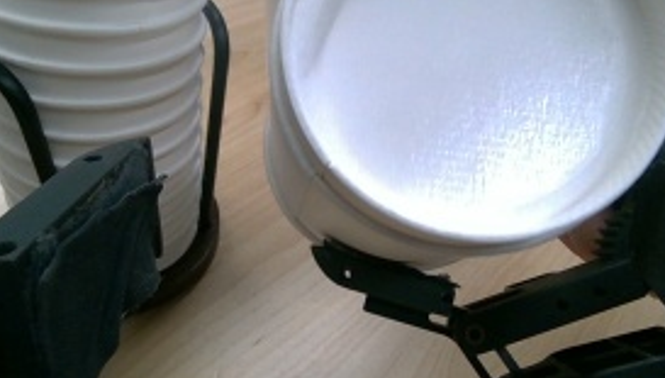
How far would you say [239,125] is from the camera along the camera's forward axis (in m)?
0.374

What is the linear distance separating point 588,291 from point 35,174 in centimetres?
19.2

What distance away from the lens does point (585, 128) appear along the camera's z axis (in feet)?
0.298

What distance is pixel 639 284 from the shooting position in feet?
0.415

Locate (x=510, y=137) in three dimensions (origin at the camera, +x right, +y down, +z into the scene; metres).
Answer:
(0.030, -0.009, 0.090)

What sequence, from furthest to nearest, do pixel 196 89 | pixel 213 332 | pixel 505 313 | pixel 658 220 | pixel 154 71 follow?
pixel 213 332 → pixel 196 89 → pixel 154 71 → pixel 505 313 → pixel 658 220

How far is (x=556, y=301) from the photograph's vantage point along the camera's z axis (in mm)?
134

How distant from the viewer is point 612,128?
8.9 cm

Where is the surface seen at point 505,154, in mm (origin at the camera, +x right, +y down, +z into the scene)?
(29, -6, 89)

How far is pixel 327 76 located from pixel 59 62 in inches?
4.86

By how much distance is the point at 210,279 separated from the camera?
276 mm

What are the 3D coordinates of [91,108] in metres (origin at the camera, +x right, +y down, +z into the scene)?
(-0.084, -0.028, 0.184)

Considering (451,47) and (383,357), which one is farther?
(383,357)

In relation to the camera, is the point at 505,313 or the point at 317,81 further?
the point at 505,313

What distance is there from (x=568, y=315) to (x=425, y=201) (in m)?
0.069

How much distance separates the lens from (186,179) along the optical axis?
0.792ft

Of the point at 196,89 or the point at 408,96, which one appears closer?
the point at 408,96

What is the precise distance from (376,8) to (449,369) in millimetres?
210

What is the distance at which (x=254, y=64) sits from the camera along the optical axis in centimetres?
43.9

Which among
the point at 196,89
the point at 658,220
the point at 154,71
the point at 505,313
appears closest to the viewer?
the point at 658,220

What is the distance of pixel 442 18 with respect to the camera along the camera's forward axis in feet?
0.297

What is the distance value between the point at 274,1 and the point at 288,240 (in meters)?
0.153

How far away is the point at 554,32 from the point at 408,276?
70mm
